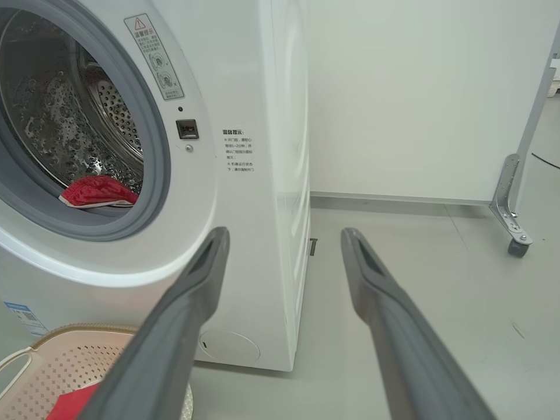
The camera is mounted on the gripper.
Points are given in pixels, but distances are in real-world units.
Q: distance from the spot at pixel (x=283, y=288) to the spot at pixel (x=164, y=398)? Answer in a sentence.
A: A string stretched from the spot at pixel (x=283, y=288) to the spot at pixel (x=164, y=398) would measure 0.346 m.
Q: does the spot at pixel (x=538, y=346) sit closer to the lens than the spot at pixel (x=283, y=288) does
A: No.
Q: Give me the range from the camera to the spot at pixel (x=218, y=72). Answer in a sentence.
A: The z-distance from the camera to the spot at pixel (x=218, y=72) is 0.262 m.
Q: Estimate how far from the lens the spot at pixel (x=524, y=222) is. Answer in a sentence.
A: The distance from the camera to the spot at pixel (x=524, y=222) is 0.882 m.
Q: Need the farther of the spot at pixel (x=149, y=38) and the spot at pixel (x=457, y=284) from the camera. Answer in a sentence.
A: Checking the spot at pixel (x=149, y=38) against the spot at pixel (x=457, y=284), the farther from the camera turns out to be the spot at pixel (x=457, y=284).
